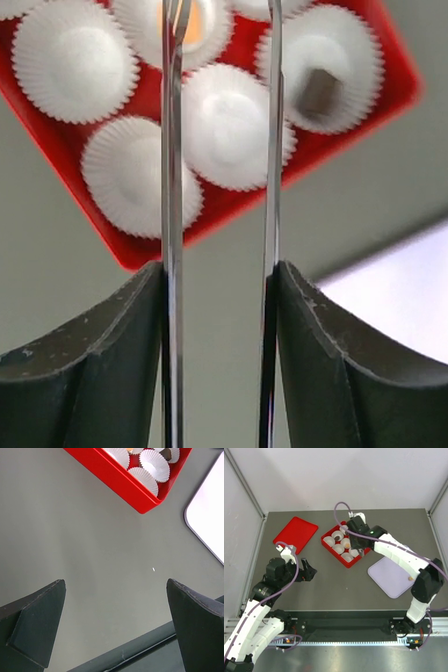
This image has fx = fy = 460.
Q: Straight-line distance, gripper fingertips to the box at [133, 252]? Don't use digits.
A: one hundred forty-three millimetres
